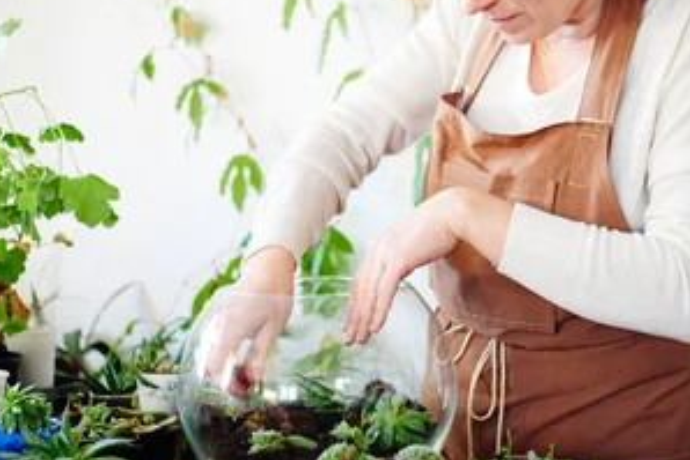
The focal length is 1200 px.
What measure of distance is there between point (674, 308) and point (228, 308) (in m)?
0.46

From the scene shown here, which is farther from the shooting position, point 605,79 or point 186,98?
point 186,98

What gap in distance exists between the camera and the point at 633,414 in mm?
1449

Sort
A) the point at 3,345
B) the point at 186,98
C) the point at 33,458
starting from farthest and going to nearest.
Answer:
the point at 186,98 → the point at 3,345 → the point at 33,458

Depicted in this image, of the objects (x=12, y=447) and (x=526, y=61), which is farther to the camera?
(x=526, y=61)

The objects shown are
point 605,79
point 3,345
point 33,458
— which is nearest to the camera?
point 33,458

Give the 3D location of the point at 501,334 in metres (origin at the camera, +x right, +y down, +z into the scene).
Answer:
(0.19, 0.13, 1.48)

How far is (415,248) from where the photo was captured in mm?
1261

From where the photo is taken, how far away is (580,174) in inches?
56.5

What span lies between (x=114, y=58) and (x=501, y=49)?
1896mm

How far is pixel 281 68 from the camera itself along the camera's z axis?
9.59 feet

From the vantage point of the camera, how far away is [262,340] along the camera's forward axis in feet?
3.84

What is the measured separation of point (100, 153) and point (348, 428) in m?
2.40

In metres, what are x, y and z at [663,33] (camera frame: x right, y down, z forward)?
(0.37, -0.23, 1.40)

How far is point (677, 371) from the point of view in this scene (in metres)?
1.47

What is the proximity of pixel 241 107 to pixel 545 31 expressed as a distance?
1675 mm

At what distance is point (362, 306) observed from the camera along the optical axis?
1208mm

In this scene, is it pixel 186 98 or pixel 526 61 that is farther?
pixel 186 98

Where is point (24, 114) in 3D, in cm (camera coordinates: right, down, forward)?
(-93, -34, 347)

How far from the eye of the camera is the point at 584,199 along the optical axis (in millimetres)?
1433

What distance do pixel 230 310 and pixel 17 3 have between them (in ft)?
8.26

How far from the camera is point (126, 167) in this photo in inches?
129

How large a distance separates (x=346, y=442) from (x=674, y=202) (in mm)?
476
